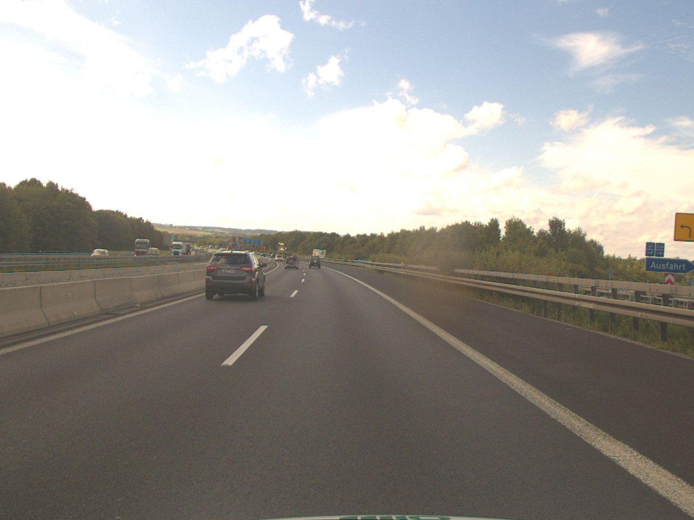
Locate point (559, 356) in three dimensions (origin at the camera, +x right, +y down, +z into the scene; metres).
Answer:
(3.49, 1.52, 11.46)

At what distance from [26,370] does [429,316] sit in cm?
1162

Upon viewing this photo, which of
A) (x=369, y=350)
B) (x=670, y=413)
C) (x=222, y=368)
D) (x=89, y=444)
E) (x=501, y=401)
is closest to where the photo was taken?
(x=89, y=444)

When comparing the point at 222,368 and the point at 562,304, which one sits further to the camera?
the point at 562,304

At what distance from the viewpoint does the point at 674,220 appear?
64.3m

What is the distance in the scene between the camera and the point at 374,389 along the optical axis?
8337 millimetres

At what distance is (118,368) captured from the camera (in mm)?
9675

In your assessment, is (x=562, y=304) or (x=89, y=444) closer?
(x=89, y=444)

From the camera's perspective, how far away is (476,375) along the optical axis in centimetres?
952

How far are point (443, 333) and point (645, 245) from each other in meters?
36.4

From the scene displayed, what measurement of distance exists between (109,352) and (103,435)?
559cm

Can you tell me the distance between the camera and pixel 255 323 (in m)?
16.6

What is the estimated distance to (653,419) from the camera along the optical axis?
6888 millimetres

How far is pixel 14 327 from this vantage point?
1345 centimetres

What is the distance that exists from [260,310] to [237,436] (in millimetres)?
14543

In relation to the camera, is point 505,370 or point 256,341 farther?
point 256,341

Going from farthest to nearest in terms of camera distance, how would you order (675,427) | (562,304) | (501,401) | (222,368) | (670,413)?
1. (562,304)
2. (222,368)
3. (501,401)
4. (670,413)
5. (675,427)

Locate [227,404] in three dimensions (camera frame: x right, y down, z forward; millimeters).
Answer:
(-1254, 1452, 7415)

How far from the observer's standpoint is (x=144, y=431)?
627cm

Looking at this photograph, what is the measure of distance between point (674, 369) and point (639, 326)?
19.7ft

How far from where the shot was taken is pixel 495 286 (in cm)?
2791

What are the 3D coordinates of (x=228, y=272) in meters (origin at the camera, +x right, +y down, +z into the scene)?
(-3.91, 0.41, 23.25)

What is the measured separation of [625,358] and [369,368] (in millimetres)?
4389
